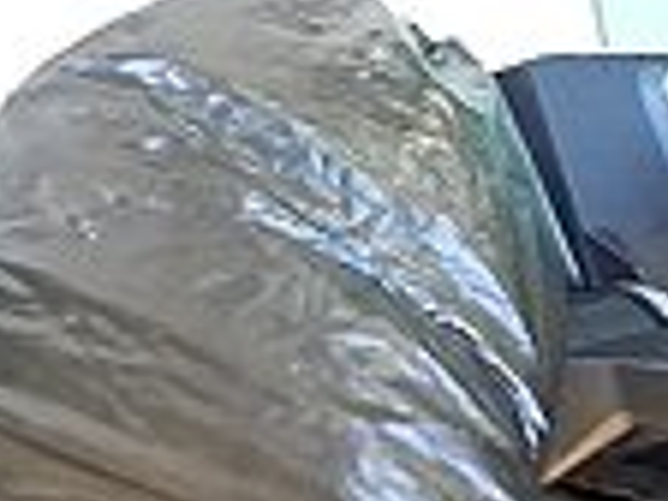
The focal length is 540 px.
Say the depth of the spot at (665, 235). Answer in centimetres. The depth is 51.8 cm.
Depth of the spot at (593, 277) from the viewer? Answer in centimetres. About 48.6 cm from the camera.
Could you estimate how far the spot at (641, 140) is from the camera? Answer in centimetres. Around 53.9 cm.
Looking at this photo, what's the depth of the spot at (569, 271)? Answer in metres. About 0.502 m from the camera.
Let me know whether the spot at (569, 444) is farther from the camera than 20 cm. yes
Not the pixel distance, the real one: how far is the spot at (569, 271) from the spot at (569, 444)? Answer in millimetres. About 252 mm.
